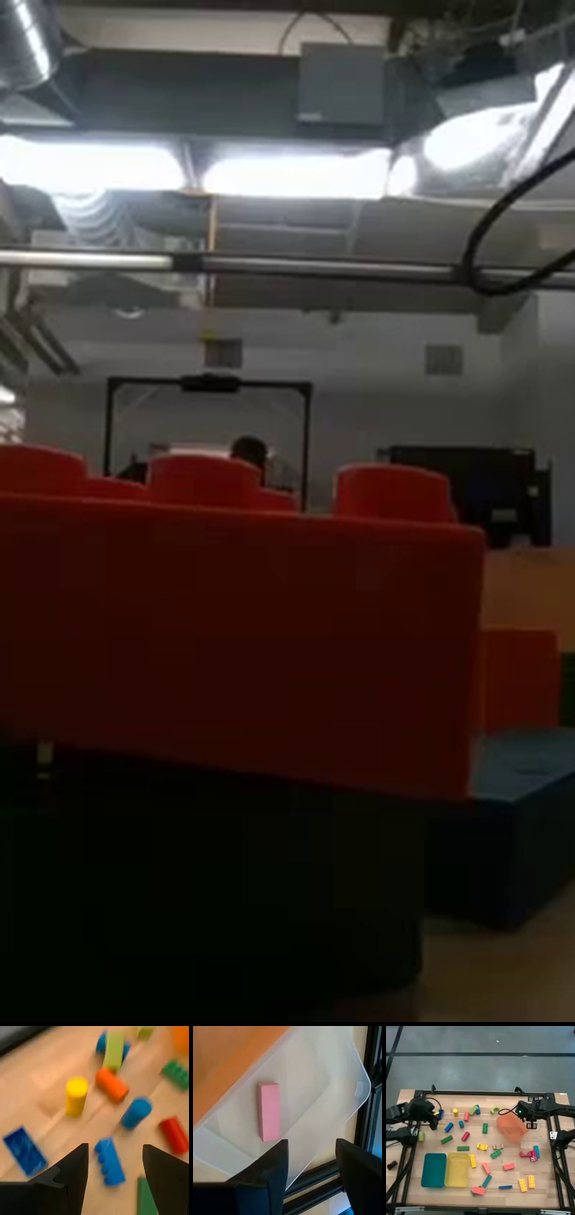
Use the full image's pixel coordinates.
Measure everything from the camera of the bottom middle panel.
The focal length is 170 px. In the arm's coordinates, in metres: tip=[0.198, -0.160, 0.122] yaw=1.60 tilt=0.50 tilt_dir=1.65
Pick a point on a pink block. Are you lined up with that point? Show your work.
Pink block: at (269, 1111)
Going straight down, the gripper lands at: (254, 1105)
Error right in the picture ≈ 0.016 m
Error up in the picture ≈ -0.007 m
Picture right, in the arm's axes = (cos(yaw), sin(yaw)) = (cos(1.60), sin(1.60)) = (-0.029, 1.000)
Picture up, in the arm's axes = (-sin(yaw), cos(yaw)) = (-1.000, -0.029)
Move = error right · picture right + error up · picture up = 0.016 · (-0.029, 1.000) + (-0.007) · (-1.000, -0.029) = (0.007, 0.016) m
New position = tip + move = (0.198, -0.160) + (0.007, 0.016) = (0.205, -0.144) m
Length of the move = √(0.007² + 0.016²) = 0.017 m
Lined up (within 0.02 m)? 0.017 < 0.02, so yes
